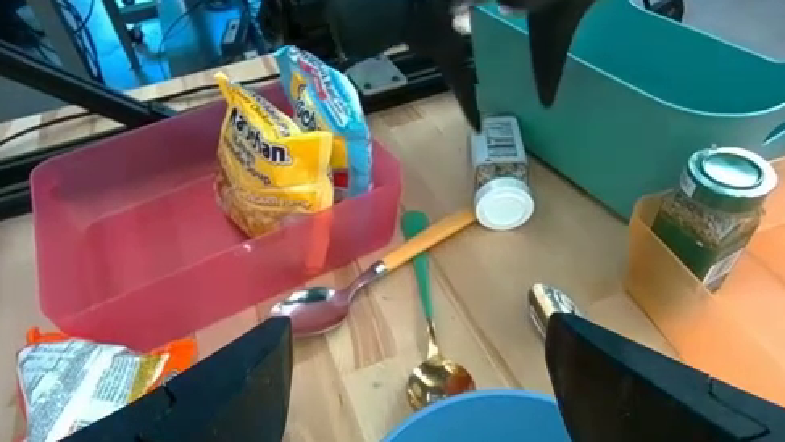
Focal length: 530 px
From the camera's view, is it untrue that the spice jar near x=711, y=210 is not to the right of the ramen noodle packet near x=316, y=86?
yes

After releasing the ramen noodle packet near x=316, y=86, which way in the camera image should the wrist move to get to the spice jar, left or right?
right

